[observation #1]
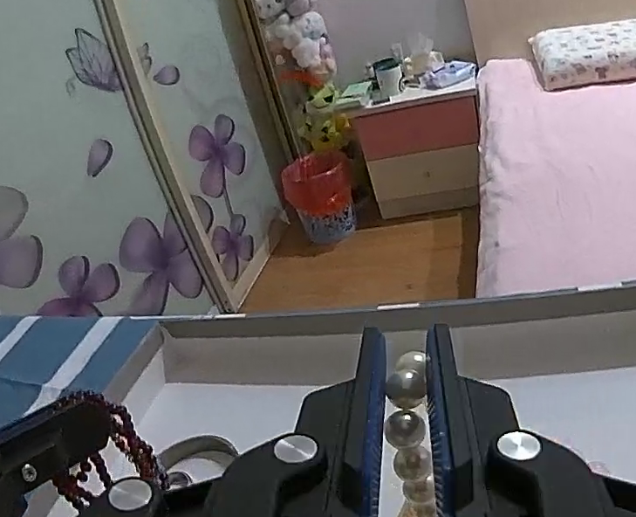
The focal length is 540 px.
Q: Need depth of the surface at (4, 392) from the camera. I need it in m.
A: 0.407
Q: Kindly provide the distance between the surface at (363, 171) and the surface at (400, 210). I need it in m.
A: 0.236
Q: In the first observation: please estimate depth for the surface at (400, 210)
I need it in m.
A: 2.033
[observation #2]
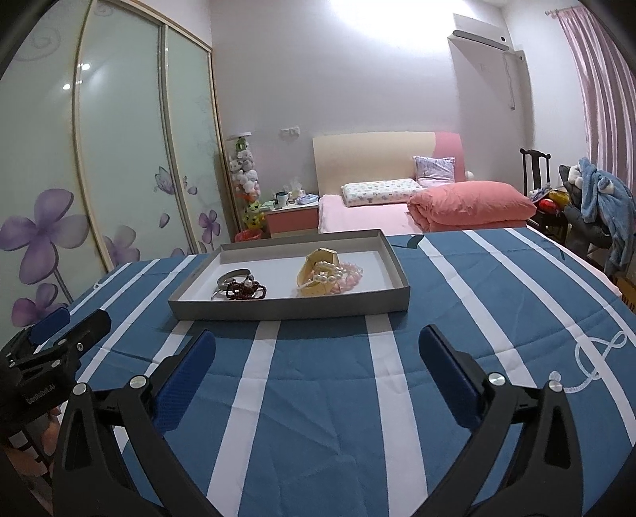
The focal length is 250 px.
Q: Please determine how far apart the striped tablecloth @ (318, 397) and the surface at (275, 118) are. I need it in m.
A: 2.366
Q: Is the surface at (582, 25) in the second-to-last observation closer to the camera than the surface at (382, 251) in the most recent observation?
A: No
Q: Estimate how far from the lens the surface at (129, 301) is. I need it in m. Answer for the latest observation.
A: 0.379
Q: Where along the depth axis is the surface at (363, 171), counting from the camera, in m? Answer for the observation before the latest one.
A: 2.133
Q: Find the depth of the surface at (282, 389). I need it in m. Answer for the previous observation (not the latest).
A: 0.314
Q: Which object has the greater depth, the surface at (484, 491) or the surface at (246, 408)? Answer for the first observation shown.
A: surface at (246, 408)
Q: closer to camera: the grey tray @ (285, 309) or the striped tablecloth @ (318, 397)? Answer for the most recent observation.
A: striped tablecloth
